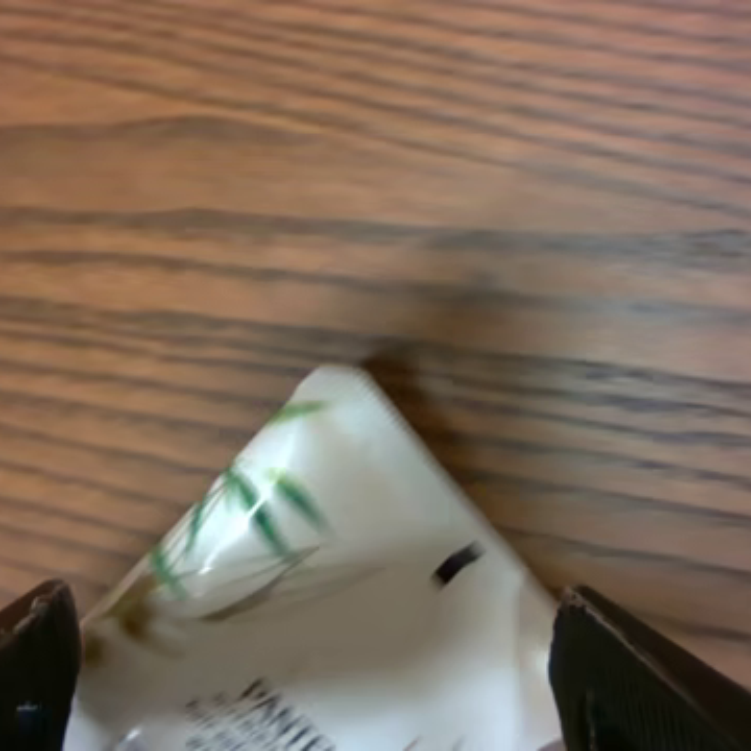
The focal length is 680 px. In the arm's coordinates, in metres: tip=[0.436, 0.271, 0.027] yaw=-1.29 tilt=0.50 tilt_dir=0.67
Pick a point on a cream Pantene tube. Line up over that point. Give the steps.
Cream Pantene tube: pixel (326, 624)
Going straight down, the gripper lands at: (320, 606)
Error right in the picture ≈ 0.000 m
Error up in the picture ≈ -0.002 m
Picture right, in the arm's axes = (cos(yaw), sin(yaw)) = (cos(-1.29), sin(-1.29)) = (0.277, -0.961)
Picture up, in the arm's axes = (-sin(yaw), cos(yaw)) = (0.961, 0.277)
Move = error right × picture right + error up × picture up = 0.000 × (0.277, -0.961) + (-0.002) × (0.961, 0.277) = (-0.002, -0.001) m
Target = tip + move = (0.436, 0.271) + (-0.002, -0.001) = (0.434, 0.270) m
Length of the move = √((-0.002)² + (-0.001)²) = 0.002 m
Lined up already (within 0.02 m)? 0.002 < 0.02, so yes
